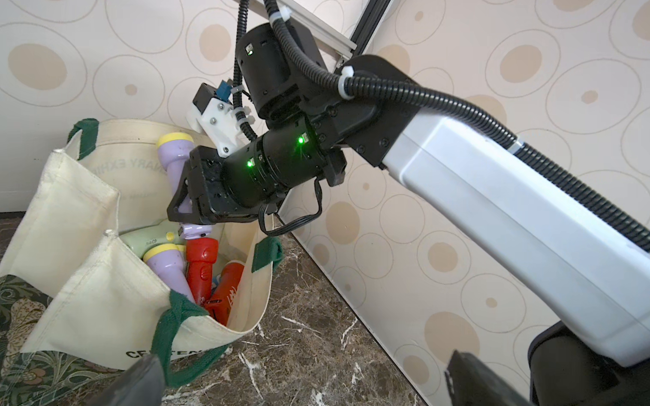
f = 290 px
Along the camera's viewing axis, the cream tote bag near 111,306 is 22.8 cm out.
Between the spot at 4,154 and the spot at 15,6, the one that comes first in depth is the spot at 15,6.
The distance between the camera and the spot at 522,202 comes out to 18.2 cm.
